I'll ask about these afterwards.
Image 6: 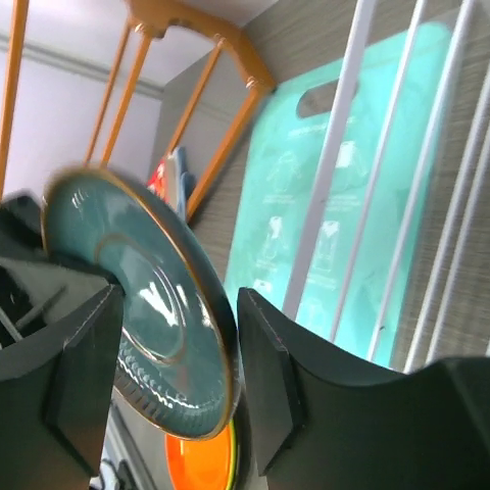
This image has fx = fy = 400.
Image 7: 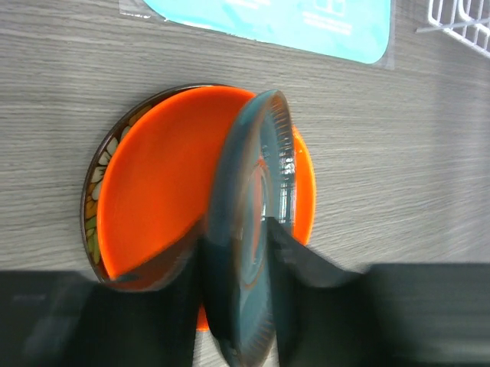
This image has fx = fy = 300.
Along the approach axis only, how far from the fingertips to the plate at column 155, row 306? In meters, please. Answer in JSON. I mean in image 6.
{"result_m": 0.015}
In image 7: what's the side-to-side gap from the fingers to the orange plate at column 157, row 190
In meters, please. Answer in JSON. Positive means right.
{"right_m": -0.047}
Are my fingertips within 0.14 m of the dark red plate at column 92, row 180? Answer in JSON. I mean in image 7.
{"result": true}
